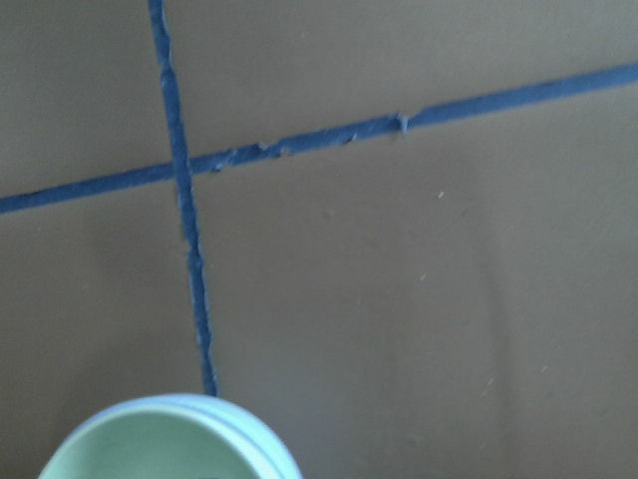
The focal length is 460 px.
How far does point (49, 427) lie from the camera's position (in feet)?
0.91

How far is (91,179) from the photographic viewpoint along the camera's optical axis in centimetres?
27.4

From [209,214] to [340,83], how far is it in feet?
0.34

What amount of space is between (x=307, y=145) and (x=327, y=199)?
3.2cm

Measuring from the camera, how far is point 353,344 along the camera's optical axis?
25.1 centimetres

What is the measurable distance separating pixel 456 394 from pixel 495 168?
0.395ft

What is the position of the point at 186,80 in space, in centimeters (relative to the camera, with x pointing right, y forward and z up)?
(-7.7, 26.6, 9.1)

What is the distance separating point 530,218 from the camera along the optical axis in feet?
0.78

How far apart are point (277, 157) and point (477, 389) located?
0.16m

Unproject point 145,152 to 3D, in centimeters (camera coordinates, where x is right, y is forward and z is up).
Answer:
(-10.2, 27.0, 5.0)

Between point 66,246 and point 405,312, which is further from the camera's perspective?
point 66,246

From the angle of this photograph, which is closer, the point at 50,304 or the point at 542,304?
the point at 542,304

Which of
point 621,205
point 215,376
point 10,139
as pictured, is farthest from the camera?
point 10,139

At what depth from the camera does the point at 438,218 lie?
0.24m

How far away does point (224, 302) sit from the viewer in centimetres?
26.2

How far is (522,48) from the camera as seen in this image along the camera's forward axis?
0.24 metres

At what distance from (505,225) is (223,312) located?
0.527 ft

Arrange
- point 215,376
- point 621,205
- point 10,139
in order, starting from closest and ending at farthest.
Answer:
point 621,205, point 215,376, point 10,139

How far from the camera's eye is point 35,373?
0.28m

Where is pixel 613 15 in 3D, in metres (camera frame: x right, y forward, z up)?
(0.150, 0.235, 0.114)

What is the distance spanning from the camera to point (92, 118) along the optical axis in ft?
0.90

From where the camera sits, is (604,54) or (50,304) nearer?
(604,54)

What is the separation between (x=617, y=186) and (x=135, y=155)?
0.26m
